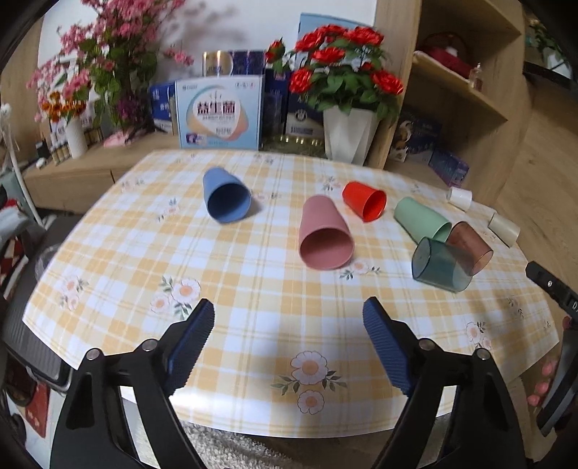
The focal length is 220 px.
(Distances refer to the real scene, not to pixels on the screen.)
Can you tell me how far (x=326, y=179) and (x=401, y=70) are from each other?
0.362 meters

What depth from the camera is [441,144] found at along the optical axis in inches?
28.29

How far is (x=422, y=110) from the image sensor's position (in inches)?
27.40

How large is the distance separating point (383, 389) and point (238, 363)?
0.159m

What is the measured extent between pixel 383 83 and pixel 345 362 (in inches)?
20.31

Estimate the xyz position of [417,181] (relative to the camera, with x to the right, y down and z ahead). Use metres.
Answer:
(0.398, -0.180, 0.584)

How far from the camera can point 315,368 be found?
0.667 ft

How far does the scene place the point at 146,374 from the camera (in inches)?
2.06

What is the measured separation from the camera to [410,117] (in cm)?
61.7

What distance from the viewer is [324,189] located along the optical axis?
457 mm

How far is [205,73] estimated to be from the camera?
1.816 ft

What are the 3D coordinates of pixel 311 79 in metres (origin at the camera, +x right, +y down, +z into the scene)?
(0.053, -0.364, 0.408)

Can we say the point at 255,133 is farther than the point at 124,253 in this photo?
Yes

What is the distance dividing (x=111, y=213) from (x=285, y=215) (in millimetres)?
348

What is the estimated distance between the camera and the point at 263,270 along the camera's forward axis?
11.47 inches

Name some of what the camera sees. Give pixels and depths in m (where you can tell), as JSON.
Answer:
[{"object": "cream cup", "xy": [504, 227]}, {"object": "checked tablecloth", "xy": [252, 288], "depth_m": 0.268}, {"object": "pink cup", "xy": [325, 235]}, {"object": "pink blossom bouquet", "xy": [105, 65]}, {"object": "white cup", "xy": [460, 198], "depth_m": 0.483}, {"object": "clear teal cup", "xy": [438, 267]}]

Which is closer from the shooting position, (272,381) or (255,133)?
(272,381)
